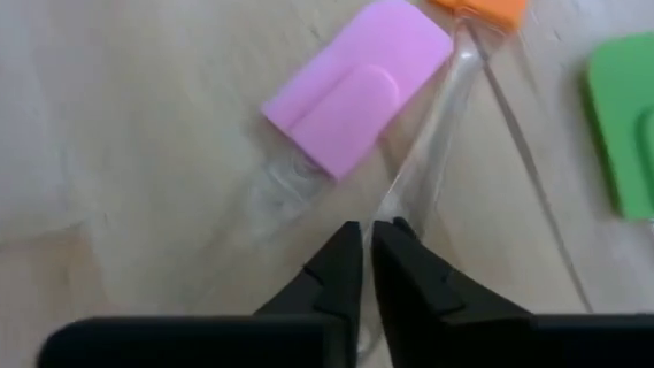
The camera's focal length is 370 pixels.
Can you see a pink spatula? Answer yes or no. Yes.
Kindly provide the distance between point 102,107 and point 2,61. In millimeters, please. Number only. 29
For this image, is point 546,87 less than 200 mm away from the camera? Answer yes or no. Yes.
